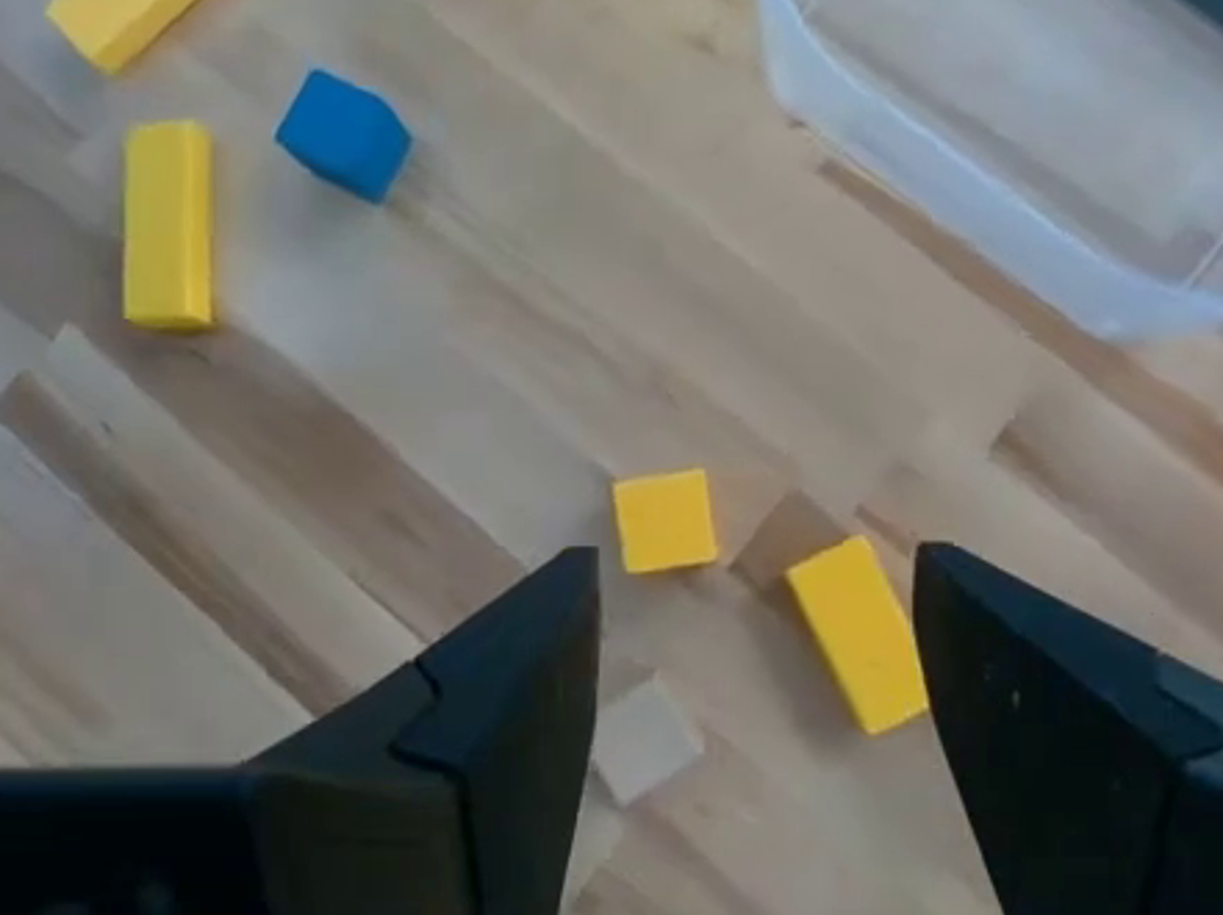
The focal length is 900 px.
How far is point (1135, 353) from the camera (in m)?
0.322
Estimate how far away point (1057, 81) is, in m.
0.337
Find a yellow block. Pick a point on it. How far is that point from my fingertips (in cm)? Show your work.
Where the fingertips would meet: at (771, 580), depth ≈ 10.9 cm
Yellow block: at (841, 586), depth ≈ 30.0 cm
Forward = object depth − fingertip depth = 30.0 − 10.9 = 19.1 cm
Right of the fingertips ≈ 4.2 cm
Down from the fingertips ≈ 3.5 cm
Distance = √(forward² + right² + down²) = √(19.1² + 4.2² + 3.5²) = 19.9 cm
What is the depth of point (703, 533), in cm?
29.0
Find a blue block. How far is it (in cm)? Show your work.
Position in the image: (342, 134)
Edge pixels: (324, 179), (367, 92)
Size in the image = √((367 − 324)² + (179 − 92)²) = 97 px
True size ≈ 3.4 cm
Distance from the camera = focal length × true size / size in the image = 900 × 3.4 / 97 = 31.5 cm
